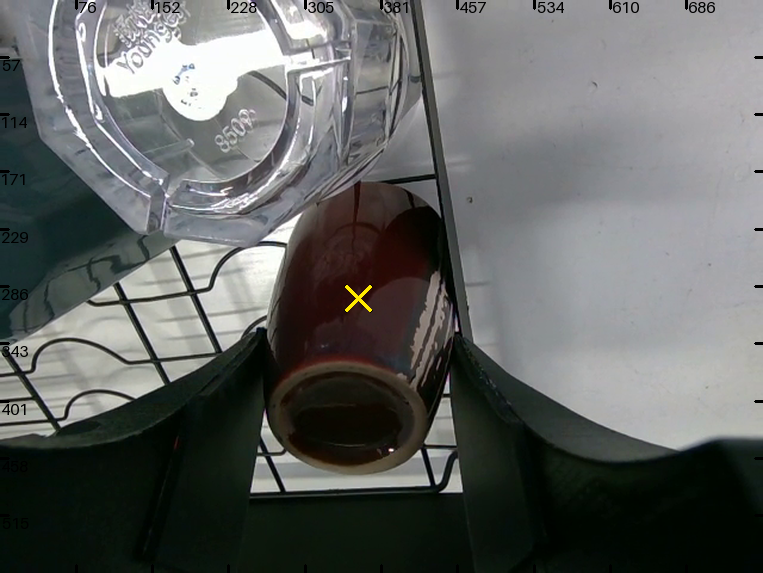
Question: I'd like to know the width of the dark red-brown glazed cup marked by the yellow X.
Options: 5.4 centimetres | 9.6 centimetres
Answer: 5.4 centimetres

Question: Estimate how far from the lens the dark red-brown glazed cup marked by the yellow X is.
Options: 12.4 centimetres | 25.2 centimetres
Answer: 12.4 centimetres

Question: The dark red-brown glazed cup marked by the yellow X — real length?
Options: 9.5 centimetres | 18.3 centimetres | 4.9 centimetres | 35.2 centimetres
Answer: 9.5 centimetres

